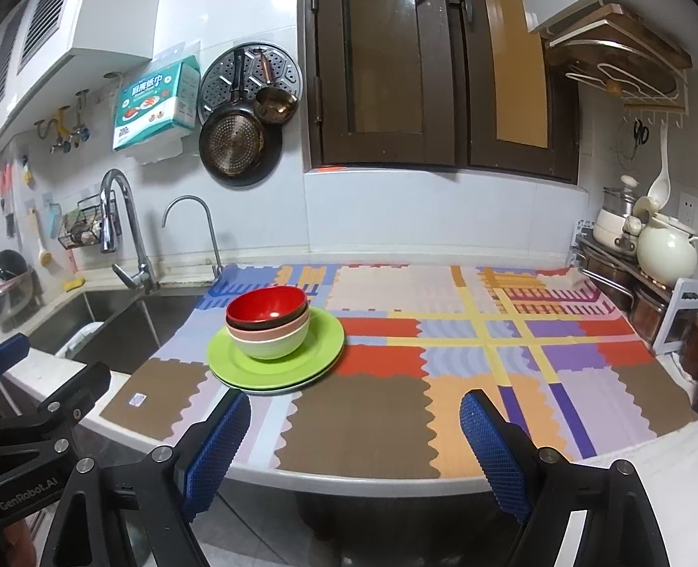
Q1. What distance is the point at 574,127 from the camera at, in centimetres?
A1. 58.7 cm

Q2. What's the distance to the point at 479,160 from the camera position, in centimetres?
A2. 67.9 cm

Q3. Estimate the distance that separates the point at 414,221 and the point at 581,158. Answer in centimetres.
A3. 54.2 cm

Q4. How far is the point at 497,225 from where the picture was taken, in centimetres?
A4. 68.2 cm

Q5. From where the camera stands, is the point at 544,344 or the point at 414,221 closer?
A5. The point at 544,344

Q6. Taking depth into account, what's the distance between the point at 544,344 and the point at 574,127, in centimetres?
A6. 63.8 cm

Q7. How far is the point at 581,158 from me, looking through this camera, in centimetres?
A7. 61.0 cm

